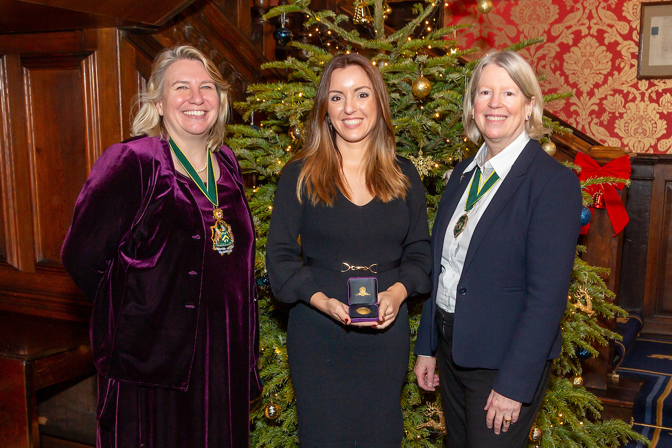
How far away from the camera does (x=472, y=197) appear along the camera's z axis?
1.67m

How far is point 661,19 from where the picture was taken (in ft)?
13.2

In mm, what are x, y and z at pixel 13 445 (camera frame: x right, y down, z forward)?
(-1395, 958, 2320)

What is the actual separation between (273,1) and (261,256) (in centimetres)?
201

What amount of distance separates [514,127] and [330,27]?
109 centimetres

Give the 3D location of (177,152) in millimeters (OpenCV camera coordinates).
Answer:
(-518, -233, 1748)

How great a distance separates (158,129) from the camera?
1772mm

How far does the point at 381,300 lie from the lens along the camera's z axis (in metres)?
1.61

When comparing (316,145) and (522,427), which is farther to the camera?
(316,145)

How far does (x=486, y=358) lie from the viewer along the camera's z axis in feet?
5.00

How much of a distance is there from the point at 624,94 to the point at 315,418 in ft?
12.3

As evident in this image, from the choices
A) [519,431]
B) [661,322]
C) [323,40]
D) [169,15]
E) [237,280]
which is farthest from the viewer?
[661,322]

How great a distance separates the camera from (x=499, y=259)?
58.8 inches

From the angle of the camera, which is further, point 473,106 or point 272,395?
point 272,395

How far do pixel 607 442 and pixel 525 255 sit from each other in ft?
5.58

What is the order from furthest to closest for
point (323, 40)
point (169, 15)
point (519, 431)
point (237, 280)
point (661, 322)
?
point (661, 322), point (323, 40), point (169, 15), point (237, 280), point (519, 431)

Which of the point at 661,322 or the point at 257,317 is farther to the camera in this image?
the point at 661,322

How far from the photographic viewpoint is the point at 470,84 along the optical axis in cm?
171

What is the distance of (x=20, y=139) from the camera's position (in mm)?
2742

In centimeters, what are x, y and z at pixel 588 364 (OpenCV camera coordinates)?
(149, 83, 317)

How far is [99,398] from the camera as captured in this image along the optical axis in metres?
1.72

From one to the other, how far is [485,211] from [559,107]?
326cm

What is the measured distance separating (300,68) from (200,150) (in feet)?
2.13
